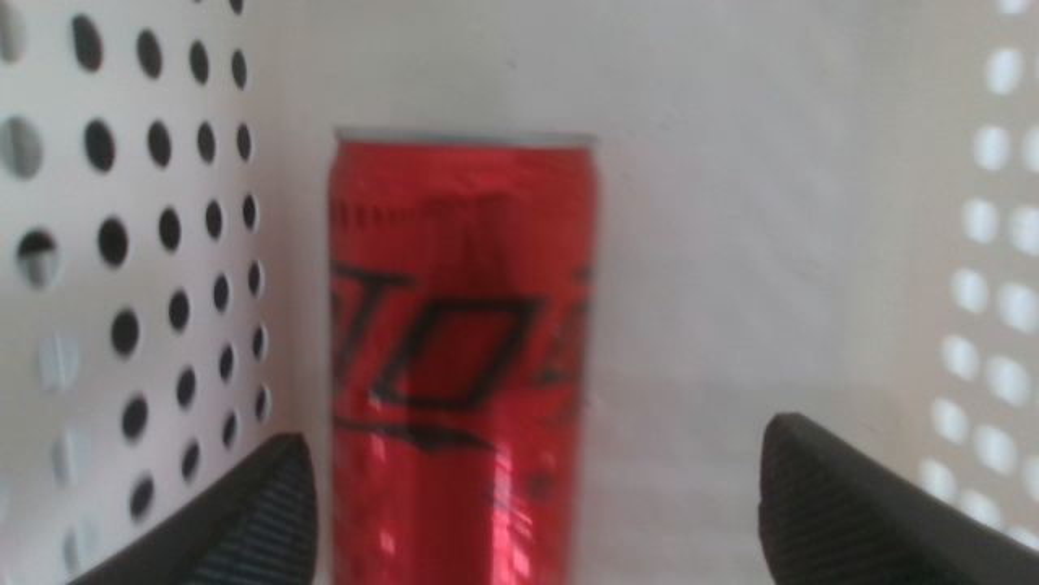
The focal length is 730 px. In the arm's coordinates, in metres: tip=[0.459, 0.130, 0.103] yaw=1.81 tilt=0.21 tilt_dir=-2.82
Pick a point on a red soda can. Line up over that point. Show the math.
Red soda can: pixel (463, 351)
Spot straight below the gripper: (542, 407)
Offset right in the picture: about -0.016 m
Offset up in the picture: about 0.014 m
Picture right, in the arm's axes = (cos(yaw), sin(yaw)) = (cos(1.81), sin(1.81)) = (-0.237, 0.972)
Picture up, in the arm's axes = (-sin(yaw), cos(yaw)) = (-0.972, -0.237)
Move = offset right * picture right + offset up * picture up = -0.016 * (-0.237, 0.972) + 0.014 * (-0.972, -0.237) = (-0.010, -0.019) m
Target = tip + move = (0.459, 0.130) + (-0.010, -0.019) = (0.449, 0.111) m
Length of the move = sqrt((-0.010)^2 + (-0.019)^2) = 0.021 m
Lined up to begin with (within 0.02 m)? 0.021 >= 0.02, so no
